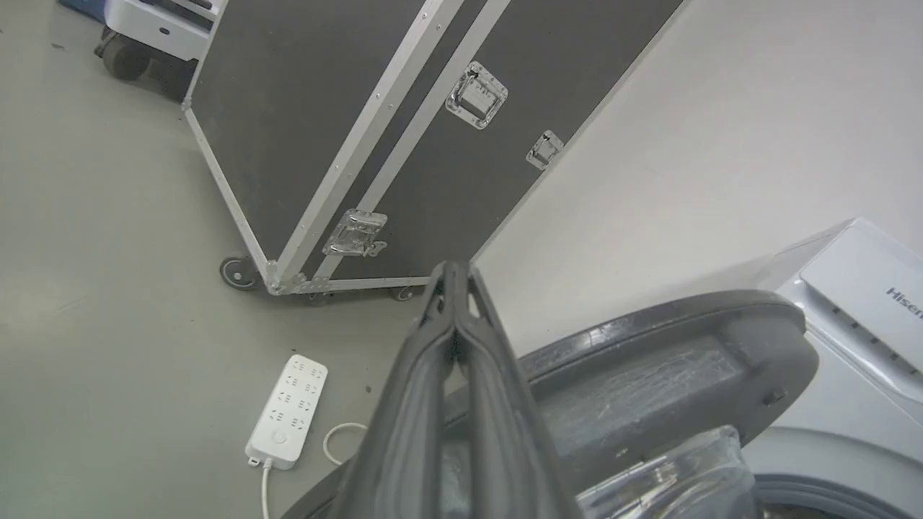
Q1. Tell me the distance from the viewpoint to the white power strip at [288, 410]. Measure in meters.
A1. 0.722 m.

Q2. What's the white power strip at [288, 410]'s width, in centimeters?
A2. 9.8 cm.

